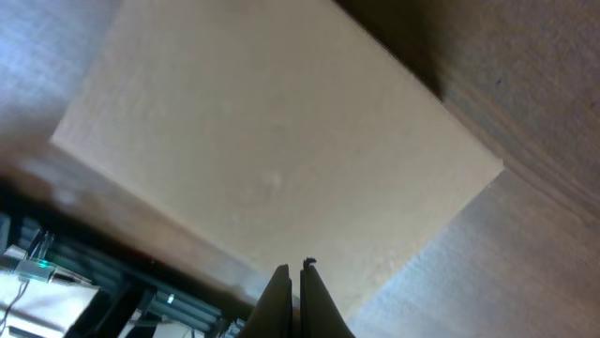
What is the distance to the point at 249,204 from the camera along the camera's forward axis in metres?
0.17

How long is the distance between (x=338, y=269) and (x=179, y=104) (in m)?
0.13

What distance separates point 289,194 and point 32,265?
1.123 feet

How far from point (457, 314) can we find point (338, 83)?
346 millimetres

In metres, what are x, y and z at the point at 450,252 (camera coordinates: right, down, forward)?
(0.161, 0.088, 0.318)

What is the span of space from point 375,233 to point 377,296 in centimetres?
21.8

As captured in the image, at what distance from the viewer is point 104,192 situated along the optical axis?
325 millimetres

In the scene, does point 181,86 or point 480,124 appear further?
point 480,124

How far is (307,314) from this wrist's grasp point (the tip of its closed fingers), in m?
0.03

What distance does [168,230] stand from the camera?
34.1 centimetres

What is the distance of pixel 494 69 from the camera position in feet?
0.77

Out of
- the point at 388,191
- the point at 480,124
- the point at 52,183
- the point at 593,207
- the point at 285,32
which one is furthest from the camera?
the point at 52,183

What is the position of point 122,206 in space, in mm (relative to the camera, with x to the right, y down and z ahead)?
(-192, 42, 331)

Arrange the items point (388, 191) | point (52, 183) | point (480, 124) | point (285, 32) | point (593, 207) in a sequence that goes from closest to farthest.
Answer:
point (285, 32), point (388, 191), point (480, 124), point (593, 207), point (52, 183)

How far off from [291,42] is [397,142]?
0.07 metres

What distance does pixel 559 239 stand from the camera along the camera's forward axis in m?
0.30

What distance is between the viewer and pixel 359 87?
0.501 feet

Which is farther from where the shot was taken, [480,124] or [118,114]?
[480,124]

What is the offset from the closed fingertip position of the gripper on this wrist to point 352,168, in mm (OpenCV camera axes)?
(30, -35, 70)

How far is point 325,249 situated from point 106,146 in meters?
0.13

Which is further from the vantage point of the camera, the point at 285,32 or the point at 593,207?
the point at 593,207

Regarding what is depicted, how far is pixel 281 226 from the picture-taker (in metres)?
0.18

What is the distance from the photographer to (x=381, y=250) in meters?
0.18

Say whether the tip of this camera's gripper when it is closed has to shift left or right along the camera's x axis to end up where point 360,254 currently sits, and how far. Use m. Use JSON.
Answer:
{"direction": "right", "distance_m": 0.038}

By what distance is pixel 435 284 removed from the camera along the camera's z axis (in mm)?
342

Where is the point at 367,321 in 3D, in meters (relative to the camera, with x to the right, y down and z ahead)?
(0.089, 0.193, 0.380)

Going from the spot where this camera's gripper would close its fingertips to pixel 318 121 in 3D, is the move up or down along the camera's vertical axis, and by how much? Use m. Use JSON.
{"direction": "up", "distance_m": 0.059}
